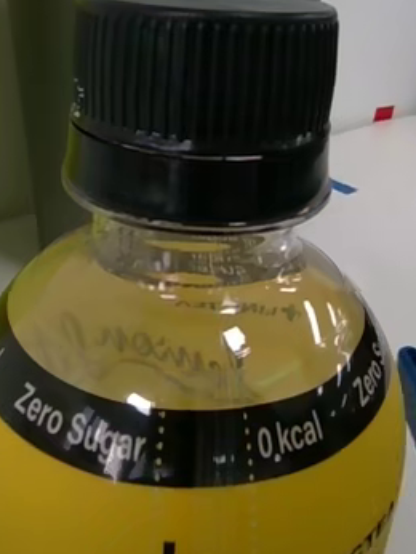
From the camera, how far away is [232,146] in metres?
0.084

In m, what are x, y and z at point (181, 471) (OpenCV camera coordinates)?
(-0.003, 0.025, 0.088)

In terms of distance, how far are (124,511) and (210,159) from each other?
0.048 m

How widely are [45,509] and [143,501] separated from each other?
0.047 ft

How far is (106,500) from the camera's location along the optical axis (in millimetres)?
88

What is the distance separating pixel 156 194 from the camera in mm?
88

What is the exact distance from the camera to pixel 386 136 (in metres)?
0.737

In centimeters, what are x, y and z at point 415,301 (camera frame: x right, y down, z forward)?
(13.5, 1.5, 41.5)

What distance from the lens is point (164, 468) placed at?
8.8 cm

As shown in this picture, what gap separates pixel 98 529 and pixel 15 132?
402mm

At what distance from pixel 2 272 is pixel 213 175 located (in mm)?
348

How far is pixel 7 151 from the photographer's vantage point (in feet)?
1.471

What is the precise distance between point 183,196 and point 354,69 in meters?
0.678

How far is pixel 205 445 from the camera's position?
0.088 m

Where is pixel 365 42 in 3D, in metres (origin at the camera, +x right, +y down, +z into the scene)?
(0.182, -0.270, 0.693)

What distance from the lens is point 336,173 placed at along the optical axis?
617 millimetres

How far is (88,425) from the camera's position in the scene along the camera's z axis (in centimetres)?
9.0
